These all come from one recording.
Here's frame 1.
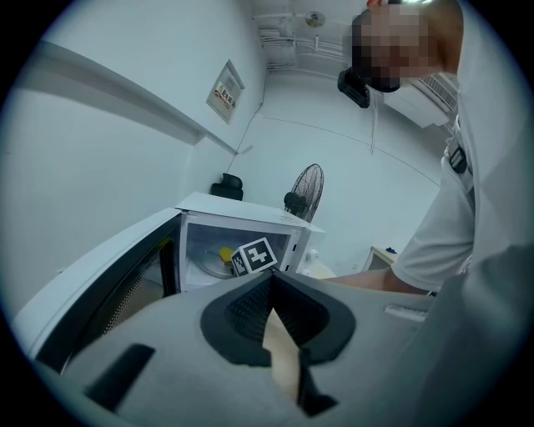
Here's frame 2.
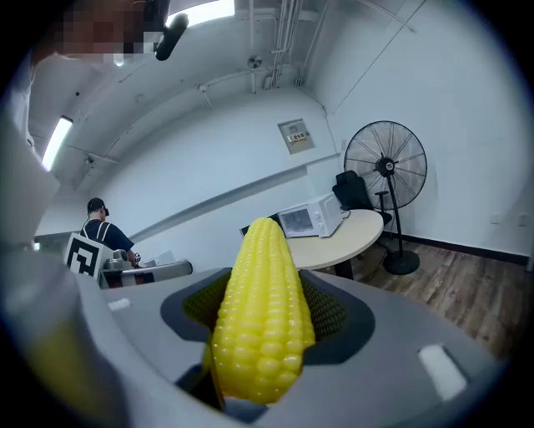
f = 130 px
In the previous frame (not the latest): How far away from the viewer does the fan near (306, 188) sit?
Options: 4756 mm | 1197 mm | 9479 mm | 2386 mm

1197 mm

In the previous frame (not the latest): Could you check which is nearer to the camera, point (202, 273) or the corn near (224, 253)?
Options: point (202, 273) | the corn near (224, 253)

point (202, 273)

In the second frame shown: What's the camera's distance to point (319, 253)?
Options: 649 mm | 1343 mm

649 mm

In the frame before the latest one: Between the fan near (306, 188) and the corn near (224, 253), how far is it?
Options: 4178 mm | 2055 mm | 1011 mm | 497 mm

1011 mm

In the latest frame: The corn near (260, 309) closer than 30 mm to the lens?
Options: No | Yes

No

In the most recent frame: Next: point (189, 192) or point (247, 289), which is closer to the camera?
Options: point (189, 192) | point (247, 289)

point (247, 289)

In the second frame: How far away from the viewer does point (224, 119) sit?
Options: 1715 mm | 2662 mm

1715 mm

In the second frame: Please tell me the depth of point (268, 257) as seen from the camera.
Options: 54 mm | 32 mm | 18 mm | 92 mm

92 mm

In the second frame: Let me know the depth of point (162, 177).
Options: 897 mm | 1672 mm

1672 mm

